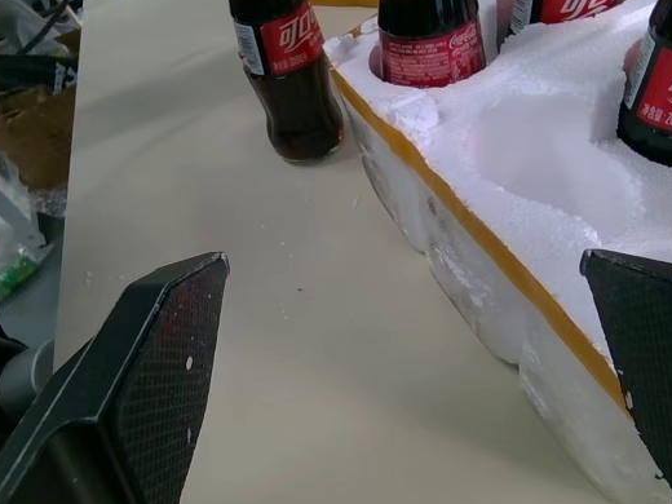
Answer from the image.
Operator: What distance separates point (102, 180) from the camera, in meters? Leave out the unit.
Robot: 0.417
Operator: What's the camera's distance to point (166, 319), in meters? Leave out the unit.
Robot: 0.071
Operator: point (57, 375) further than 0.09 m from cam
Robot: no
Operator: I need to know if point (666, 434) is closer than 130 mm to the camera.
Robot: yes
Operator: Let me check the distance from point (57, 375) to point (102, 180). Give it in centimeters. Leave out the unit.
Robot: 39.7
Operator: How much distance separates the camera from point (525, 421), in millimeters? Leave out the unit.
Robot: 223
